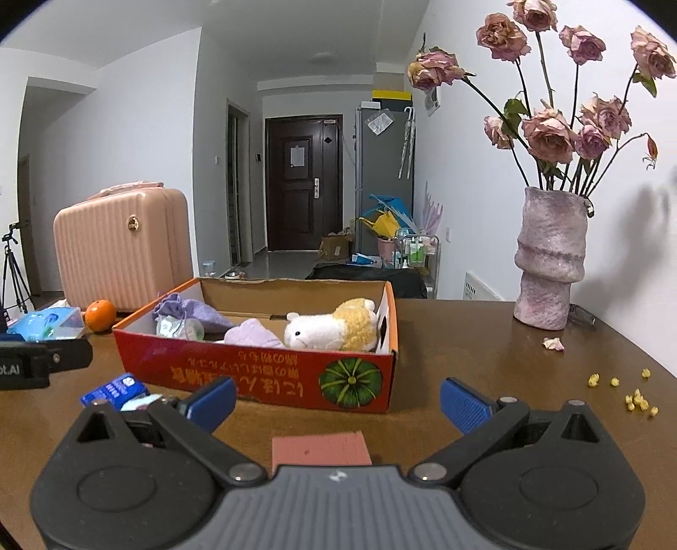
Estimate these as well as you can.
(1) Point (399, 65) — depth, in centimetres? Number only.
Solution: 281
(2) Point (377, 254) — depth, in centimetres? Number only.
Solution: 298
(3) Point (415, 251) — depth, in centimetres? Number only.
Solution: 186
(4) Point (605, 314) — depth, in centimetres? Number only.
Solution: 50
(5) Point (172, 180) — depth, in centimetres? Number only.
Solution: 239
